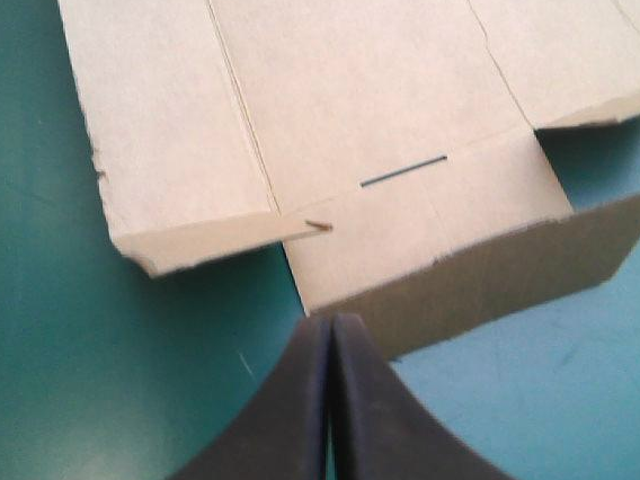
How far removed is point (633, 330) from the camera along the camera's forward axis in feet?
1.08

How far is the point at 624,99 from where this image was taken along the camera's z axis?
0.35 meters

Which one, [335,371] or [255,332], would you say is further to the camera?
[255,332]

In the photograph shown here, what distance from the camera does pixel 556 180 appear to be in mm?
350

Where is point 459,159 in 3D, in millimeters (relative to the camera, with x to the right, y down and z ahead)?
(89, -52, 354)

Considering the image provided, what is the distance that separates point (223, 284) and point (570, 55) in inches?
10.83

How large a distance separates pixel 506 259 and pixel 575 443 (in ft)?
0.42

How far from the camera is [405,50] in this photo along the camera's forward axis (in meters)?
0.37

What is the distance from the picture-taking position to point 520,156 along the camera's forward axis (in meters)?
0.35

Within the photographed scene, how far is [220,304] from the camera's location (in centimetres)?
33.4

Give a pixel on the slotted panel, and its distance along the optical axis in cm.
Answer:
(352,79), 36.8 cm

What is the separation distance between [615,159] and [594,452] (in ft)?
0.58

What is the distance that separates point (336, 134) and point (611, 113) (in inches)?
6.47

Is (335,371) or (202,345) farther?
(202,345)

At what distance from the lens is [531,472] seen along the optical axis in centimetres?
31.1

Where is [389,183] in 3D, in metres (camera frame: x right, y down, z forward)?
(0.044, -0.036, 0.351)

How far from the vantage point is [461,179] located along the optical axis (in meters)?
0.35
